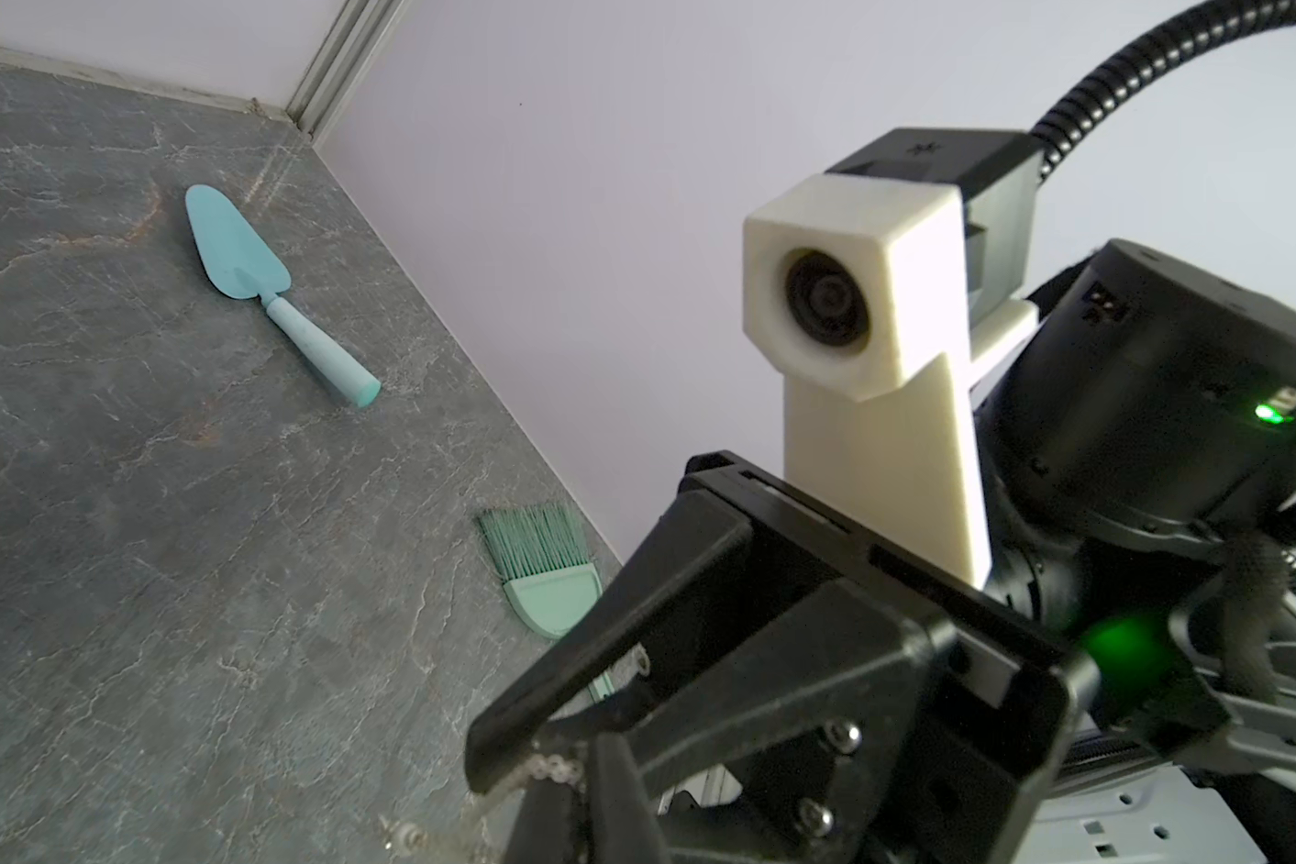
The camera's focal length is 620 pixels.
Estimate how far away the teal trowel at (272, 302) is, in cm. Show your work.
Actual size ≈ 19.4 cm
Opposite edges: (185, 199), (360, 406)
Size in the image = √((360 − 185)² + (406 − 199)²) = 271 px
Depth = focal length × actual size ÷ size in the image = 620 × 19.4 ÷ 271 = 44.4 cm
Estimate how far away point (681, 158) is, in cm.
60.7
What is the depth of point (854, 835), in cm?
11.5
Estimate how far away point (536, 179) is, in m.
0.657
